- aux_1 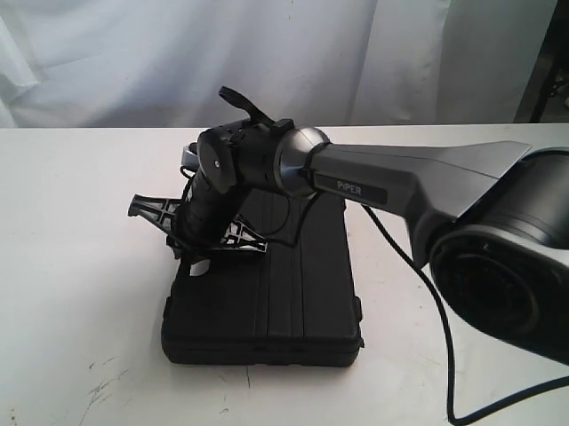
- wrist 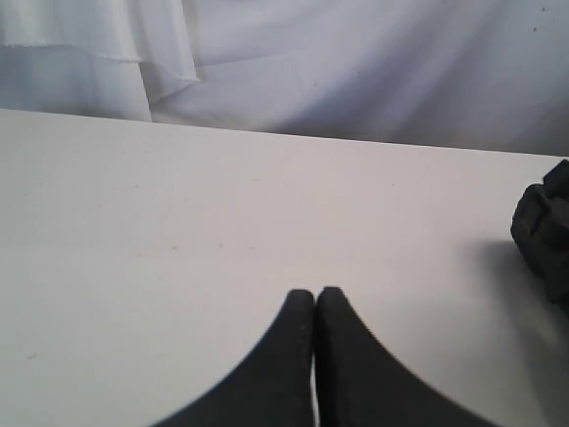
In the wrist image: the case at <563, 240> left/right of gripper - right
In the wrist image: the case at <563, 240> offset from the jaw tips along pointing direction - 26 cm
